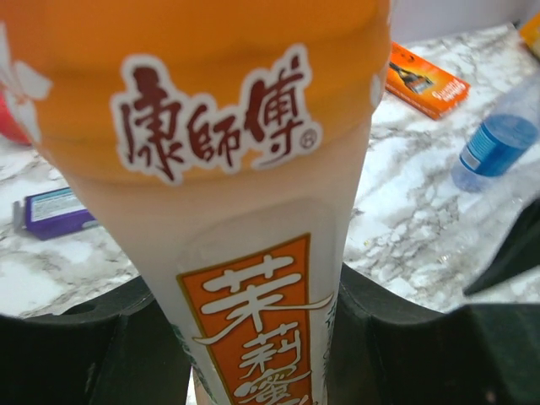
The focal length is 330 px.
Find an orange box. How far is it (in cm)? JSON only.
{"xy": [420, 83], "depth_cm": 58.8}
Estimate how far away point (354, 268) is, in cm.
42.9
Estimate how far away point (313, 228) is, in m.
0.063
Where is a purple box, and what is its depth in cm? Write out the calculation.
Location: (51, 214)
Endpoints: (48, 192), (59, 235)
Size in the image = √((59 - 48)² + (235 - 192)²) = 44 px
Real size ≈ 5.8 cm
Depth = focal length · real size / size in the image = 330 · 5.8 / 44 = 43.5 cm
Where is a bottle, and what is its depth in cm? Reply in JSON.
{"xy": [507, 134], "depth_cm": 40.0}
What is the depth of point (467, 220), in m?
0.471
